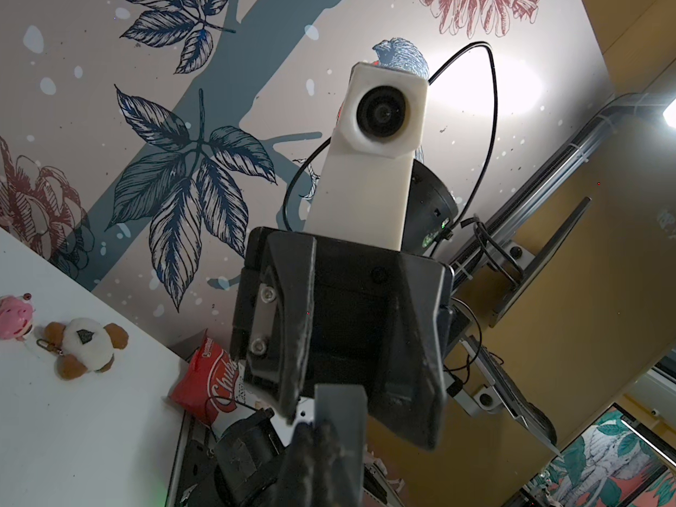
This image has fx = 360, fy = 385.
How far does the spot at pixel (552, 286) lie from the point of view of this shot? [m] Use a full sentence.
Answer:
Seen from the camera, the spot at pixel (552, 286) lies at a depth of 0.937m.
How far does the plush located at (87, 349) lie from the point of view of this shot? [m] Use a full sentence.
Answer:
Seen from the camera, the plush located at (87, 349) lies at a depth of 0.460m.
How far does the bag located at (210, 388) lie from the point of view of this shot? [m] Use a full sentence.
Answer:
Seen from the camera, the bag located at (210, 388) lies at a depth of 0.591m.
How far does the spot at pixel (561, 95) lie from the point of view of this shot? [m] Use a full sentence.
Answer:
Seen from the camera, the spot at pixel (561, 95) lies at a depth of 0.708m.
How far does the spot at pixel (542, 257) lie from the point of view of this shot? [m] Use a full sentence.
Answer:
Seen from the camera, the spot at pixel (542, 257) lies at a depth of 0.630m.
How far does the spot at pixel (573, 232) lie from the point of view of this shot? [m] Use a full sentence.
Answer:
Seen from the camera, the spot at pixel (573, 232) lies at a depth of 0.898m.
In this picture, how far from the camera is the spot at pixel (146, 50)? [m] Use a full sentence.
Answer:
The distance between the lens and the spot at pixel (146, 50) is 0.521m.
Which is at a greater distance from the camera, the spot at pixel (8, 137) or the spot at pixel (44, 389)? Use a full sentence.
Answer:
Of the spot at pixel (8, 137) and the spot at pixel (44, 389), the more remote from the camera is the spot at pixel (8, 137).
